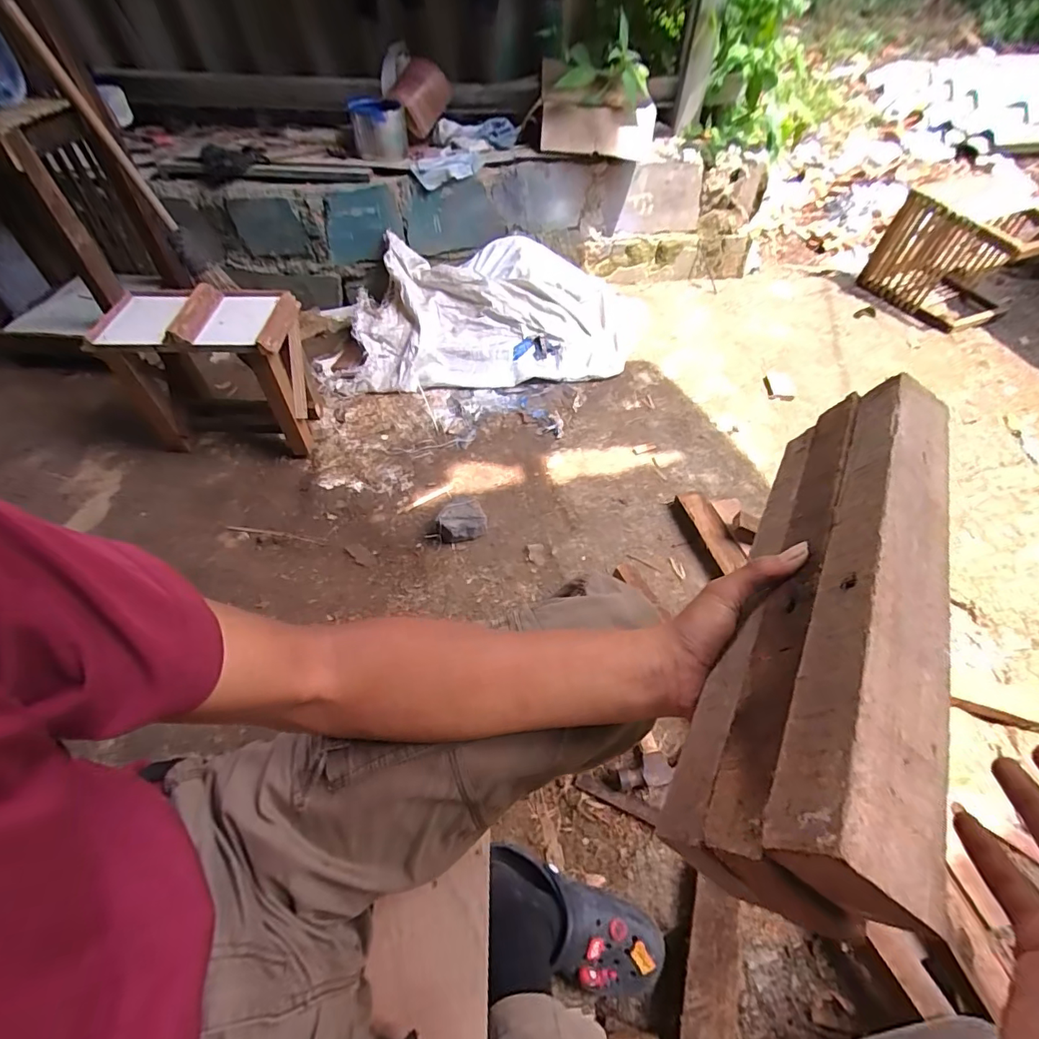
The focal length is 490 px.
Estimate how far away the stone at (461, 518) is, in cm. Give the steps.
Endpoints: (435, 520), (487, 520)
Physical size ≈ 11.1 cm
Apparent size = 487 − 435 = 52 px
Depth = focal length × physical size ÷ apparent size = 490 × 11.1 ÷ 52 = 104.6 cm
